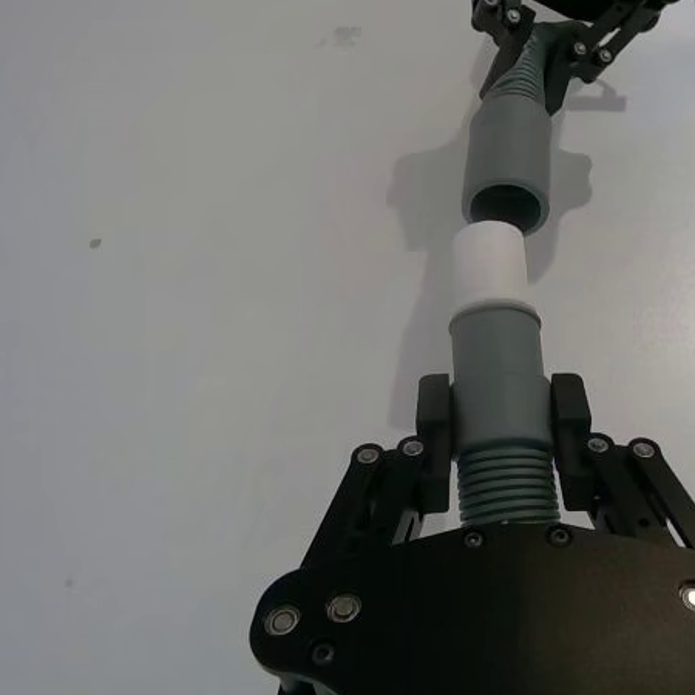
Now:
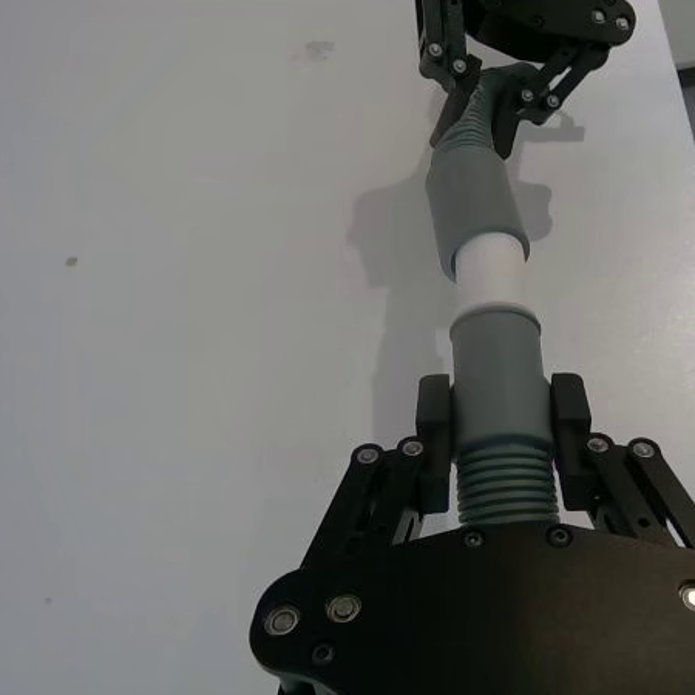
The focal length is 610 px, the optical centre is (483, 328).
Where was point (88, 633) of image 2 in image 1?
[110, 618]
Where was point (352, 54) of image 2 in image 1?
[381, 39]
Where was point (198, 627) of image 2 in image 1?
[221, 615]
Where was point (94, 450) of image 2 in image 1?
[118, 432]
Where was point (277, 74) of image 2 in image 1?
[304, 58]
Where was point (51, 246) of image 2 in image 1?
[76, 226]
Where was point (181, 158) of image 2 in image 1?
[207, 140]
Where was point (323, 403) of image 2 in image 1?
[349, 391]
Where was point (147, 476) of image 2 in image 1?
[170, 460]
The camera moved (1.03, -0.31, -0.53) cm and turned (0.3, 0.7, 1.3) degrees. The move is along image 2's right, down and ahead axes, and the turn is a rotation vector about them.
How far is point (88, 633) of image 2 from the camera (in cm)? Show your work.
In image 1: (110, 618)
Lens distortion: small
Without the rotation = (110, 618) rotated by (-0.3, -0.7, -1.3) degrees = (106, 633)
Disparity in x = 106 - 88 = 18 px
Pixels from centre = 106 - 483 = -377 px
Depth = (focal length · move right - pixels from centre · move ahead) / disparity = (610 · 1.03 - (-377) · (-0.53)) / 18 = (628.3 - 199.81) / 18 = 428.49 / 18 = 23.8 cm
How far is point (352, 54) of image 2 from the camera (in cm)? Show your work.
In image 1: (381, 39)
Lens distortion: small
Without the rotation = (381, 39) rotated by (-0.3, -0.7, -1.3) degrees = (367, 45)
Disparity in x = 367 - 352 = 15 px
Pixels from centre = 367 - 483 = -116 px
Depth = (focal length · move right - pixels from centre · move ahead) / disparity = (610 · 1.03 - (-116) · (-0.53)) / 15 = (628.3 - 61.48) / 15 = 566.82 / 15 = 37.8 cm
